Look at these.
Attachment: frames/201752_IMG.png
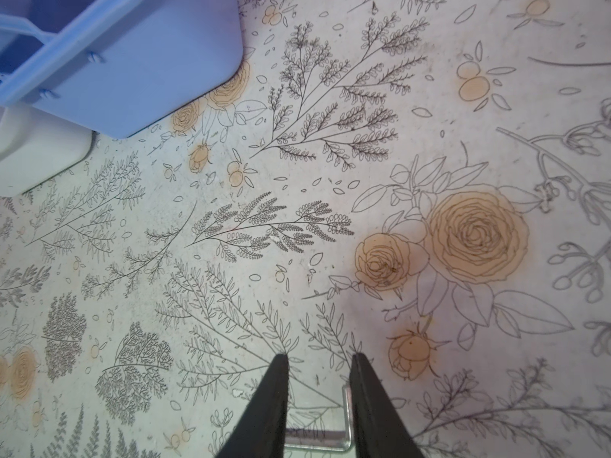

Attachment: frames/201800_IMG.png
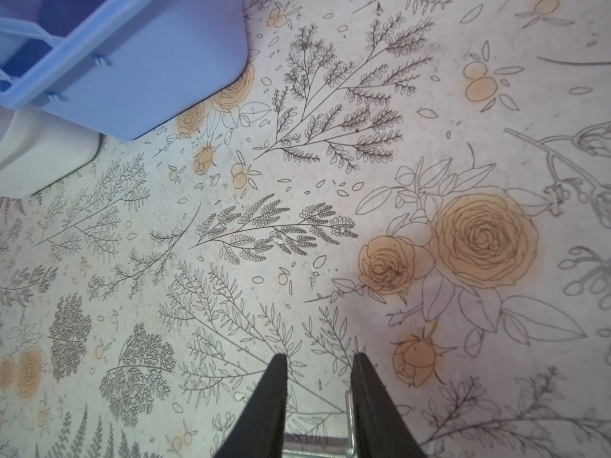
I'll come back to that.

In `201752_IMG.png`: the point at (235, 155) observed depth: 17.3cm
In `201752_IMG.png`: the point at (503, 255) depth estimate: 10.3cm
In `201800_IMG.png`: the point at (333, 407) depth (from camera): 12.2cm
